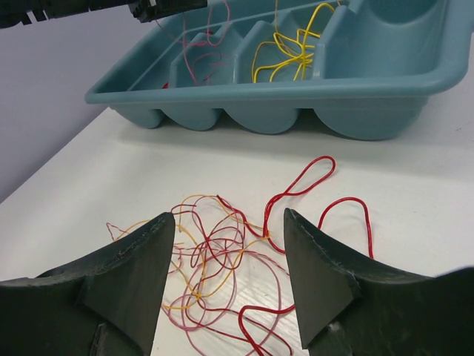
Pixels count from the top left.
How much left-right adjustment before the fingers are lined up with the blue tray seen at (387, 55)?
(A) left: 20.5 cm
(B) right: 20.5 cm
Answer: B
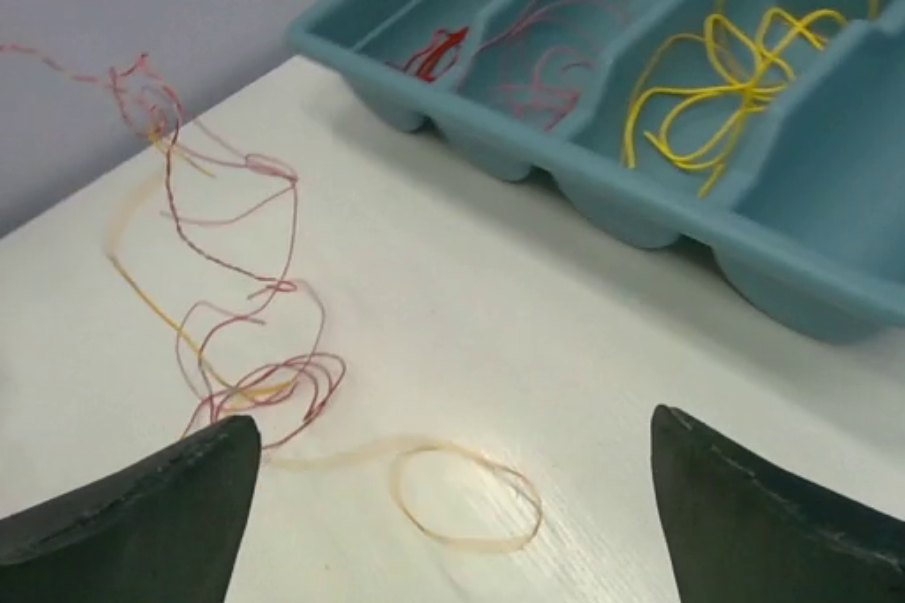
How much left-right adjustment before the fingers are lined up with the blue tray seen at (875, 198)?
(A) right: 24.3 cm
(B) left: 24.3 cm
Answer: A
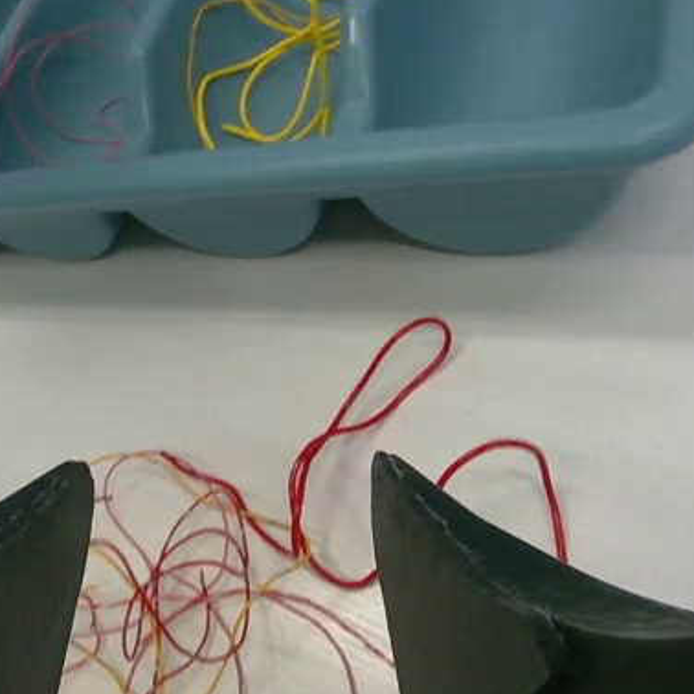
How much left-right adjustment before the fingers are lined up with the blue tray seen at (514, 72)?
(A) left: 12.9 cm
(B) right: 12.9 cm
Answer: B
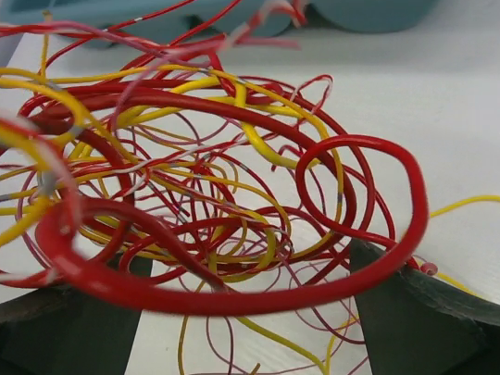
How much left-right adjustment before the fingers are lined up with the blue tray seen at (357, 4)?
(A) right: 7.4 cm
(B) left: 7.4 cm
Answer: A
